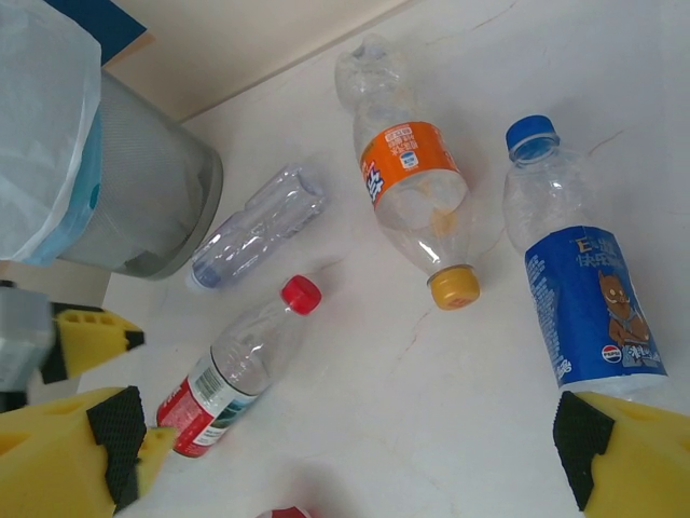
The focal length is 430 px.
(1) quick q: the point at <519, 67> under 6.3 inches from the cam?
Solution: no
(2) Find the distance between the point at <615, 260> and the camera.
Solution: Estimated at 8.5 inches.
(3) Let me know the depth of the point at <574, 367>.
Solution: I'd estimate 7.8 inches.
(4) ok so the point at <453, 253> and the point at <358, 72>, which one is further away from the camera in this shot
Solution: The point at <358, 72> lies farther out.
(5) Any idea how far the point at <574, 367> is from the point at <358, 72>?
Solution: That's roughly 11.8 inches.
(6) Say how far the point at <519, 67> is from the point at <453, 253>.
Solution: Approximately 7.1 inches.
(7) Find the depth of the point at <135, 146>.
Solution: Approximately 18.2 inches.
